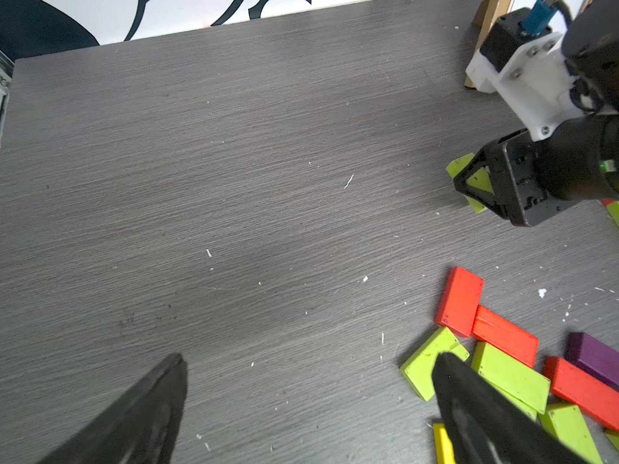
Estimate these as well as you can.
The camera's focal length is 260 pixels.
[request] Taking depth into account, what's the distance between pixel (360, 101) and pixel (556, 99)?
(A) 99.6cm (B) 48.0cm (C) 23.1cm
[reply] (C) 23.1cm
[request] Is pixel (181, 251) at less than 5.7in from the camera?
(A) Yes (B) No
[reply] (B) No
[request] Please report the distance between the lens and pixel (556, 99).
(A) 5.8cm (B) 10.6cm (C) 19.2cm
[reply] (C) 19.2cm
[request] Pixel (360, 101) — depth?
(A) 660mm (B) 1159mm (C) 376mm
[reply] (C) 376mm
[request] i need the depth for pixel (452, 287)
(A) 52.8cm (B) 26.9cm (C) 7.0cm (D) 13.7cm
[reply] (B) 26.9cm
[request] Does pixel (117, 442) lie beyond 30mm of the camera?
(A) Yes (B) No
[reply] (A) Yes
